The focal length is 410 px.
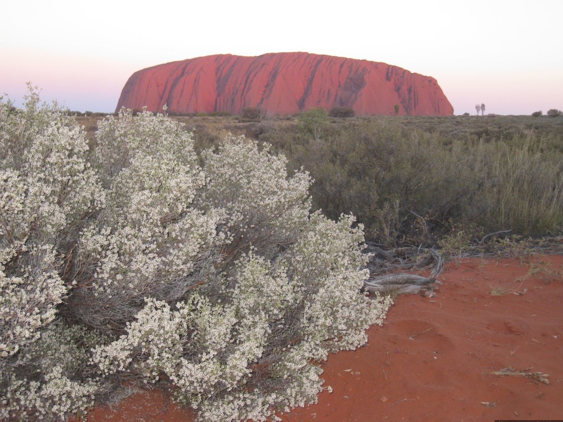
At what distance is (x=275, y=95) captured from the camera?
191 feet

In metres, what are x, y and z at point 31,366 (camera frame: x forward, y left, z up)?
(2.48, 1.52, -0.95)

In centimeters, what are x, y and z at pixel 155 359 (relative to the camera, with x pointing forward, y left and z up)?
(228, 71, -83)

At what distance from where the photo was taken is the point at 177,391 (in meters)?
2.75

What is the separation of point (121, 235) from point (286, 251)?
1494 millimetres

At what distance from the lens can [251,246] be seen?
2.94 m

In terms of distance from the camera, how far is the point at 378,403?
2866 millimetres

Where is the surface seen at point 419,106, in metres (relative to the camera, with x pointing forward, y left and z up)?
(66.54, -22.63, 17.08)

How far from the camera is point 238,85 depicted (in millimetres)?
61194

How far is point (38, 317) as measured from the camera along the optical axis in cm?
206

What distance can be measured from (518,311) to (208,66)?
67.6 m

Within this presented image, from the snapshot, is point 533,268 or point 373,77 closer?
point 533,268

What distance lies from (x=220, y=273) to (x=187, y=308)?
2.77 ft

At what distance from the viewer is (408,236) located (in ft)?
19.8

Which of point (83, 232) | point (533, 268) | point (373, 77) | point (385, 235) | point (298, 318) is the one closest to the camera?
point (83, 232)

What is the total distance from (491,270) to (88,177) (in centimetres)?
449

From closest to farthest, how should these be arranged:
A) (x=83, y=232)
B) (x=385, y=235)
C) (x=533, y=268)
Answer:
(x=83, y=232)
(x=533, y=268)
(x=385, y=235)

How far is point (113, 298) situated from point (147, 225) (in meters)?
0.49

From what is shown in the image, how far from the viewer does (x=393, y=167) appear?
6260 millimetres

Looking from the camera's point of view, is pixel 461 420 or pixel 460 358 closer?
pixel 461 420

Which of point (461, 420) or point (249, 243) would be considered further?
point (249, 243)

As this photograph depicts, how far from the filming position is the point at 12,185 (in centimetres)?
232

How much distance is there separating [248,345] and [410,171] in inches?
181
